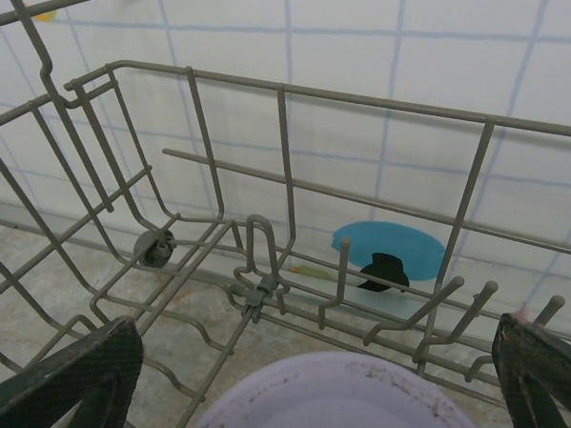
Input: With x increasing rightward, is the step dx from the rack wheel to the image centre positive?
Output: Yes.
Input: If the wrist camera were remounted upside down, on which side of the gripper would the rack wheel show up in its photos, left or right?
Output: Right.
